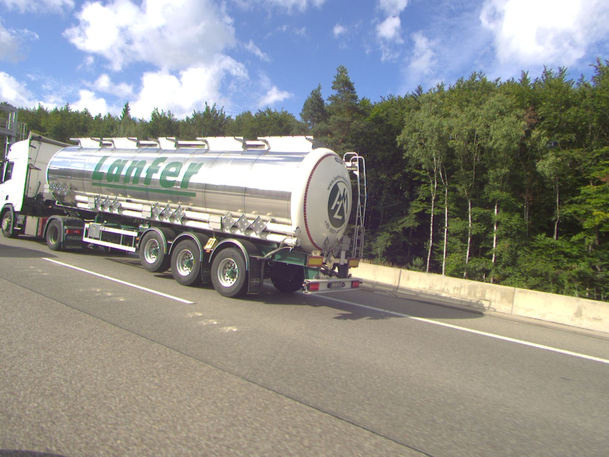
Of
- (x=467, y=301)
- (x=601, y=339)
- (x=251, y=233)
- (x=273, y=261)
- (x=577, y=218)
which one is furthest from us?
(x=577, y=218)

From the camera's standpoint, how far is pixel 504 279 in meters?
33.7

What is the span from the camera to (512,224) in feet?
88.5

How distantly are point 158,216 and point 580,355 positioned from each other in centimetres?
986

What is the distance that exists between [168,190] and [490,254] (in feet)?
103

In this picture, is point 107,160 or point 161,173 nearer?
point 161,173

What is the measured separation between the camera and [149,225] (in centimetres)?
1224

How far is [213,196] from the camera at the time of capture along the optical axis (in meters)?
8.89

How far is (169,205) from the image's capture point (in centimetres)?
989

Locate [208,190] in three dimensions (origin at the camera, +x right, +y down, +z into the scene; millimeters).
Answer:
(-2223, -850, 8892)

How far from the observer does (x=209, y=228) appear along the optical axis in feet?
29.1

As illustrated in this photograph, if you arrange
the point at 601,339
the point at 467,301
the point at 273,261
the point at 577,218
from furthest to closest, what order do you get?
the point at 577,218, the point at 467,301, the point at 601,339, the point at 273,261

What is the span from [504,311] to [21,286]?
37.8 ft

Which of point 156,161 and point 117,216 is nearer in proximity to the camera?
point 156,161

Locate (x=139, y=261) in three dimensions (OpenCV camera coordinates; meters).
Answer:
(-5.38, 1.06, 12.50)

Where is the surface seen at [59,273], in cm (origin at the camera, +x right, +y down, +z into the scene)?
(-543, 96, 857)

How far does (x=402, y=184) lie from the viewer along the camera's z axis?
3750cm

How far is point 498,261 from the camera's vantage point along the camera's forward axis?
3040 centimetres

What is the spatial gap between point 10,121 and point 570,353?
51066 mm

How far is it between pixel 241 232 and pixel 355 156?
2.90 metres

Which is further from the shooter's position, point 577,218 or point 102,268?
point 577,218

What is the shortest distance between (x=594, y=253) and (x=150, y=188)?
1139 inches

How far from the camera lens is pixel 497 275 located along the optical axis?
28475 mm
